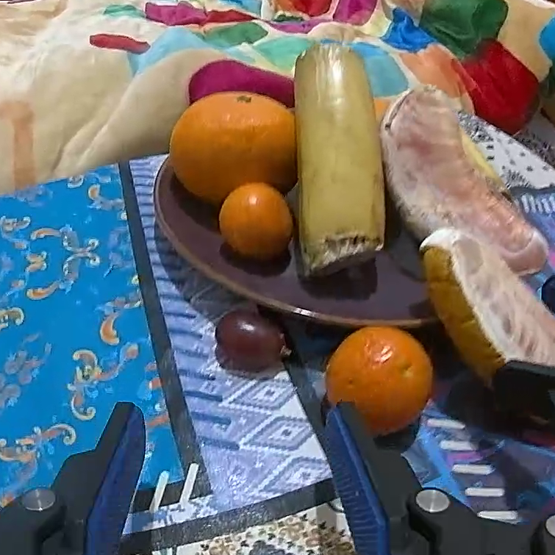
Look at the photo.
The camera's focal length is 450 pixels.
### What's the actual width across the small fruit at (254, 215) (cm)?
3.1 centimeters.

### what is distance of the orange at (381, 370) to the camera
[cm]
13.4 centimeters.

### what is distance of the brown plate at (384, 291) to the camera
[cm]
18.6 centimeters.

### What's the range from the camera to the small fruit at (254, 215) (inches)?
7.1 inches.

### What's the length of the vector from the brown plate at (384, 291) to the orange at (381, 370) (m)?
0.061 meters.

